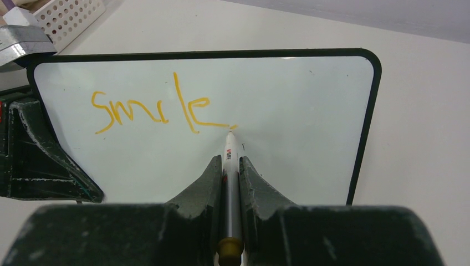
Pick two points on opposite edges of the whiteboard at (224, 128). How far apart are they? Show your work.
Real span ≈ 29.7 cm
Edge pixels: (54, 132), (368, 126)
Apparent span = √((368 − 54)² + (132 − 126)²) = 314 px
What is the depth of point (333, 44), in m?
0.467
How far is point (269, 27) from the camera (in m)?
0.499
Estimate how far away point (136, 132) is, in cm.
22.7
